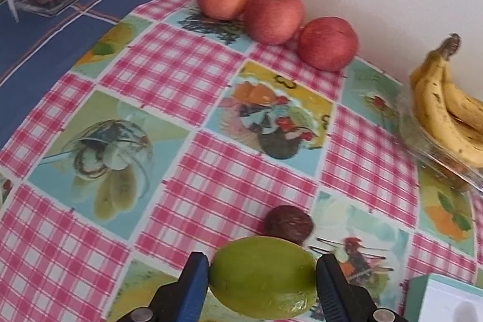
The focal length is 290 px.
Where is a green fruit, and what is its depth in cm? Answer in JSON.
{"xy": [264, 277], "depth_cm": 10.9}
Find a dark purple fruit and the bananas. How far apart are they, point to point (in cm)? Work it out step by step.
Dark purple fruit: pixel (288, 223), depth ≈ 22.7 cm
Bananas: pixel (457, 113), depth ≈ 30.6 cm
Difference across the image ≈ 26.0 cm
Depth difference = 30.6 - 22.7 = 7.9 cm
Total distance = √(difference across the image² + depth difference²) = √(26.0² + 7.9²) = 27.2 cm
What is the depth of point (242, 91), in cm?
30.3
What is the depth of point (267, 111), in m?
0.300
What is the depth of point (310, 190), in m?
0.275
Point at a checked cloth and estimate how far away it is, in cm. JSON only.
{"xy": [168, 61], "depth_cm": 29.5}
